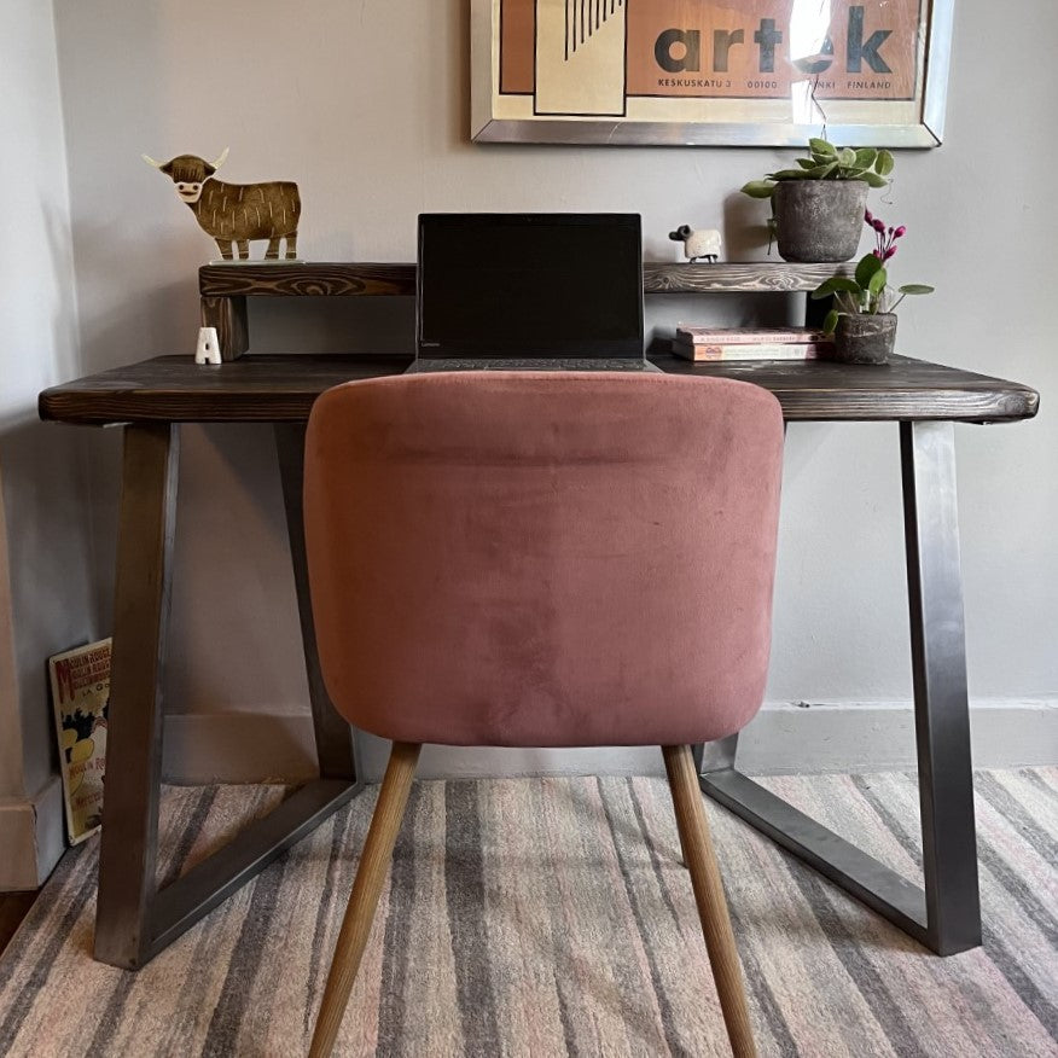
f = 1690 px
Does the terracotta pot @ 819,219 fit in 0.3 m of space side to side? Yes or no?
Yes
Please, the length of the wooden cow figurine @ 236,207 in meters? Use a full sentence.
The physical length of the wooden cow figurine @ 236,207 comes to roughly 0.24 m.
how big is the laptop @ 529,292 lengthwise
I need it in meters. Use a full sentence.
In the real world, the longest dimension of the laptop @ 529,292 is about 0.30 m.
